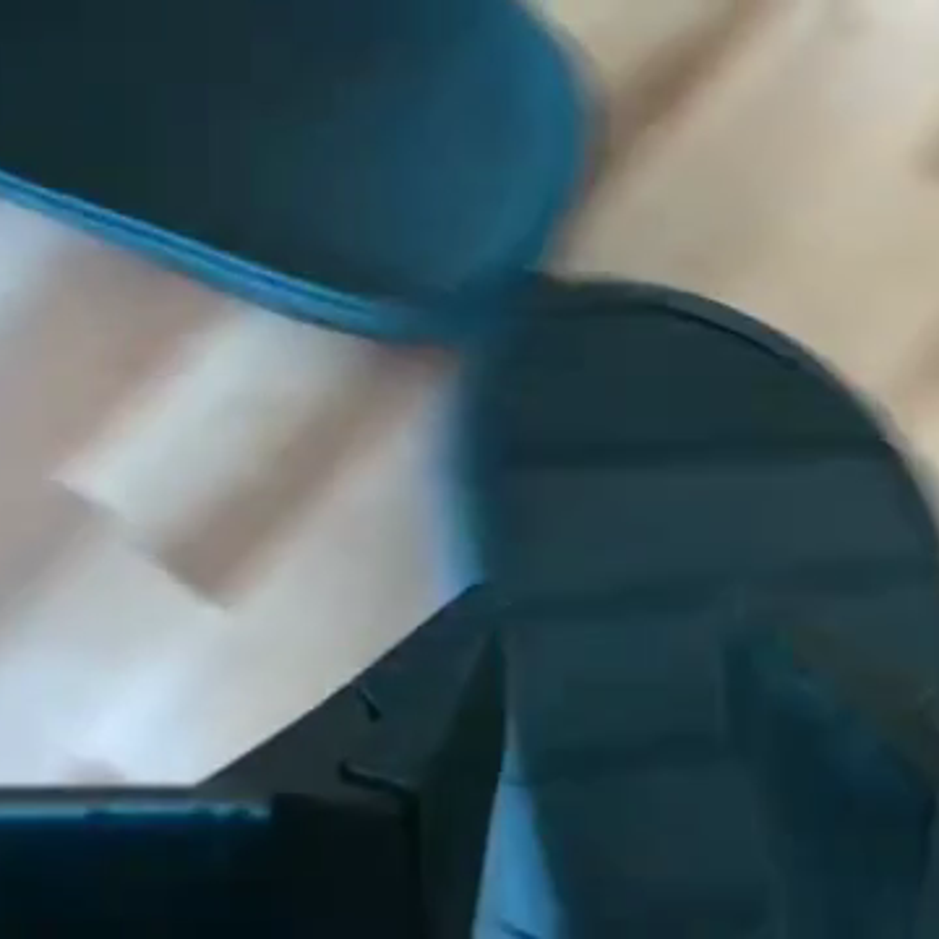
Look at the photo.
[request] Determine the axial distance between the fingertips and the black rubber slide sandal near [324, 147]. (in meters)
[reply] 0.113m
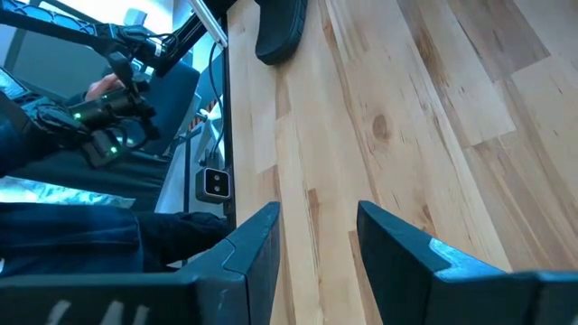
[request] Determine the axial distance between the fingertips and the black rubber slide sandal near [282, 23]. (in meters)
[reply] 0.404m
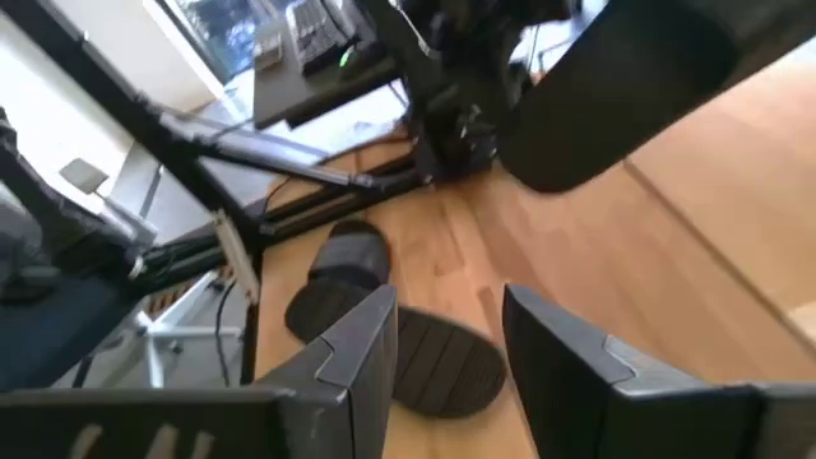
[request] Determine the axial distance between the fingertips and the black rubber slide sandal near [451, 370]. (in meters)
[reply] 0.241m
